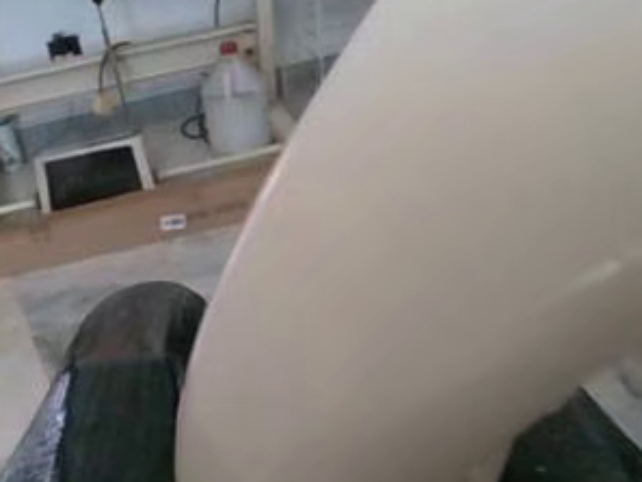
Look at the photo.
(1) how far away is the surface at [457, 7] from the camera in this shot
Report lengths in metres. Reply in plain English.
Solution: The distance from the camera to the surface at [457, 7] is 0.075 m.
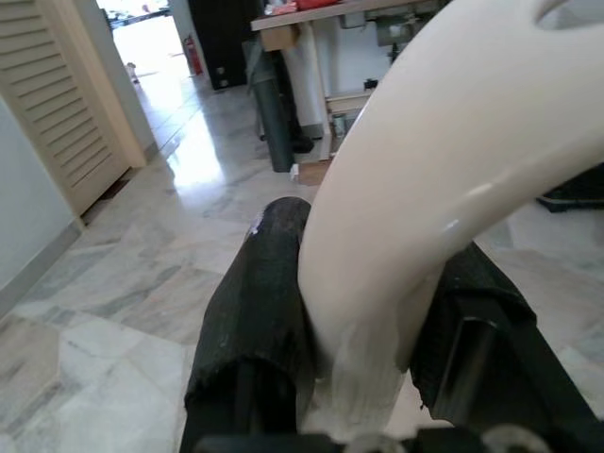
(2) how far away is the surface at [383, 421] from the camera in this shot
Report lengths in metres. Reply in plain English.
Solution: The distance from the camera to the surface at [383, 421] is 0.087 m.
